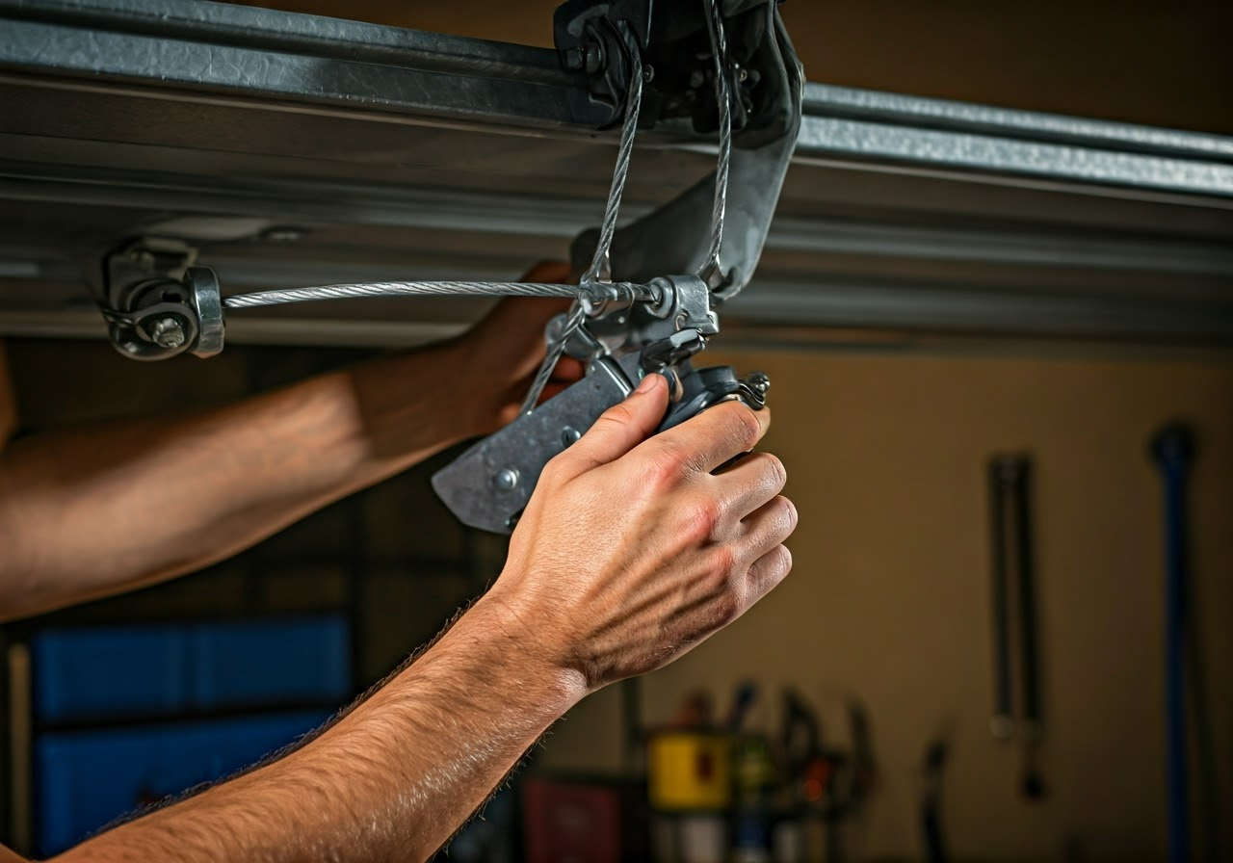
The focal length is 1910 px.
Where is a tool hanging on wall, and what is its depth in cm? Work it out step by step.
Pixel: (1015, 615)
Endpoints: (1008, 455), (1025, 797)
Span in pixels = √((1025 − 1008)² + (797 − 455)²) = 342 px
Physical span ≈ 42.9 cm
Depth = focal length × physical span ÷ span in pixels = 1910 × 42.9 ÷ 342 = 239.6 cm
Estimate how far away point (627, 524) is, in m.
1.01
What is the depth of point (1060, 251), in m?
1.32
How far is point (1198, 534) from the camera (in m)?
2.25
